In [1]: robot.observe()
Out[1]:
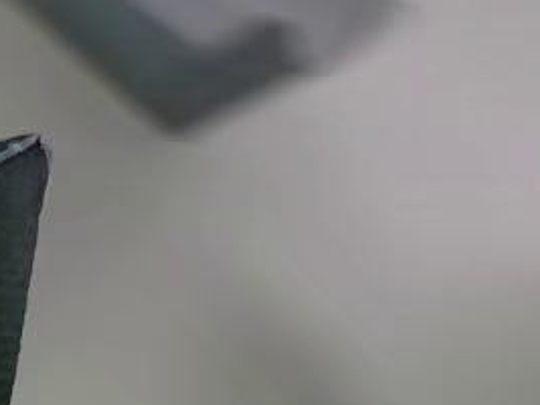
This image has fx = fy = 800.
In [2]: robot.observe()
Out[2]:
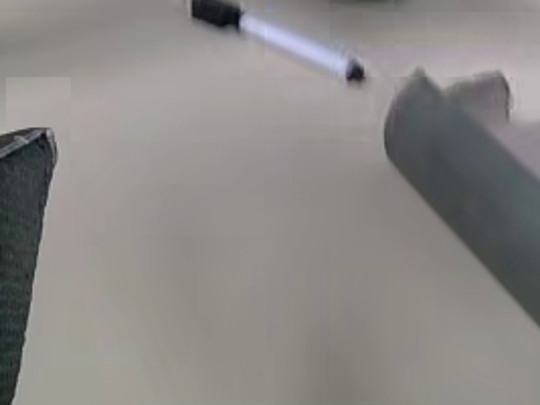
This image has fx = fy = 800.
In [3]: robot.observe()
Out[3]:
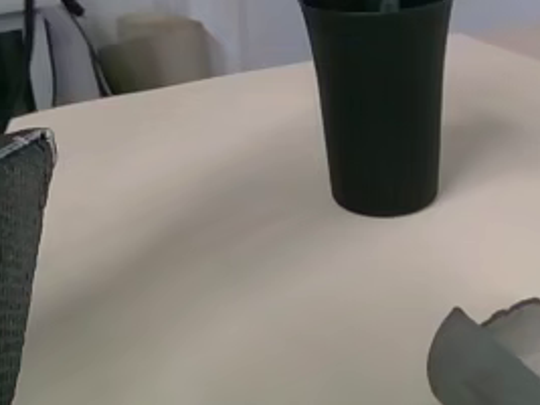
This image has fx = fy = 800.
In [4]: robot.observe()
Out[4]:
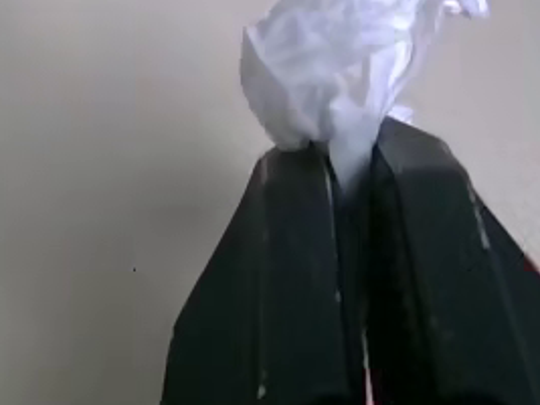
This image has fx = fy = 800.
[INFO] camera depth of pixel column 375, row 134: 3 in
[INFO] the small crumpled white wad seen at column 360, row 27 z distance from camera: 3 in
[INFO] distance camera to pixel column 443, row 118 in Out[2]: 11 in
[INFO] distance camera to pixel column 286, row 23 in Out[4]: 3 in
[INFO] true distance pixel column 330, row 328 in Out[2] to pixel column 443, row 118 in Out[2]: 3 in
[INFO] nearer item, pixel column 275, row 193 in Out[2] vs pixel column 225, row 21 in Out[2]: Pixel column 275, row 193 in Out[2]
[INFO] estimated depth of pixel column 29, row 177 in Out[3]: 4 in
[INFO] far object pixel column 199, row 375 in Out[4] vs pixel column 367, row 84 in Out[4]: Pixel column 367, row 84 in Out[4]
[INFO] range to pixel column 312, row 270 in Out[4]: 3 in
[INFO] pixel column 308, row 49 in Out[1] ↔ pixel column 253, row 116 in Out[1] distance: 2 in
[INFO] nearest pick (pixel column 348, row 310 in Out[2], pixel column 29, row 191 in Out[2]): Pixel column 29, row 191 in Out[2]
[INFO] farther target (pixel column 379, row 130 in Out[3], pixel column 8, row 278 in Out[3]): Pixel column 379, row 130 in Out[3]
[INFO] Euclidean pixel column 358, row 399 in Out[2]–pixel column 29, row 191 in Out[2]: 6 in
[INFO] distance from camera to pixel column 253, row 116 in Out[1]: 11 in
